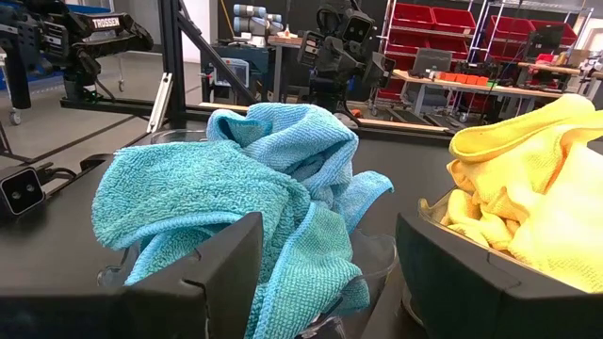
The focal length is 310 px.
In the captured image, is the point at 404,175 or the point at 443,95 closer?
the point at 404,175

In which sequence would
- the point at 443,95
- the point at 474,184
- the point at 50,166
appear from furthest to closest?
the point at 443,95 → the point at 50,166 → the point at 474,184

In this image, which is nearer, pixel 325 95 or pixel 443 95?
pixel 325 95

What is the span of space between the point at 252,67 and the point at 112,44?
199.9 cm

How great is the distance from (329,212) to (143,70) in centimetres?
489.4

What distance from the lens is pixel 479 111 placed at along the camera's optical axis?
11.815 ft

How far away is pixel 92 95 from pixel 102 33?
0.530 feet

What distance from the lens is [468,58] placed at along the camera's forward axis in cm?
360.1

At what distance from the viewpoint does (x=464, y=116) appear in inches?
141.71

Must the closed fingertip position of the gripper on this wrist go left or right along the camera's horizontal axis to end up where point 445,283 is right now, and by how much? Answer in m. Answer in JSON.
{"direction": "right", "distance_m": 0.025}

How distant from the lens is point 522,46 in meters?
3.515

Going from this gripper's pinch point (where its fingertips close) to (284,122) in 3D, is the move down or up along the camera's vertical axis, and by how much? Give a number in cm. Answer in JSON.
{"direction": "up", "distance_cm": 5.6}

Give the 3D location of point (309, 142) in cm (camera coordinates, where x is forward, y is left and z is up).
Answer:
(21.7, -0.5, 2.1)

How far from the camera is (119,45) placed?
76.9cm

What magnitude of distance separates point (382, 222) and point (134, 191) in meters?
0.314

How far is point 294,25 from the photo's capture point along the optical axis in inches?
126.21

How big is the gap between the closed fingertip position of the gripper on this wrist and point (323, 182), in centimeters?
11.0

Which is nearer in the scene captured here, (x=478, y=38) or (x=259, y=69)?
(x=259, y=69)

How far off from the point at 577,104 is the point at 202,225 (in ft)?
1.071

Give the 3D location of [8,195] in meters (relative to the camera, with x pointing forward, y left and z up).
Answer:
(0.328, 0.318, -0.025)

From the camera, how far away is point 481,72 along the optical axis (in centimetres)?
327.1

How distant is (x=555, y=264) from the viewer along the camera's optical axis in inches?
7.81

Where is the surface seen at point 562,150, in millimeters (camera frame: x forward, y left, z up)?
(255, -219, 19)

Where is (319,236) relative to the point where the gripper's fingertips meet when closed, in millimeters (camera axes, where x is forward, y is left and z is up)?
(83, 0, -22)

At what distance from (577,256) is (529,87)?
3.930 meters

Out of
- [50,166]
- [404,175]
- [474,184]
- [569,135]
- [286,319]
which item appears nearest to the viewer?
[286,319]

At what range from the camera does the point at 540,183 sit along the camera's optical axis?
25.8 cm
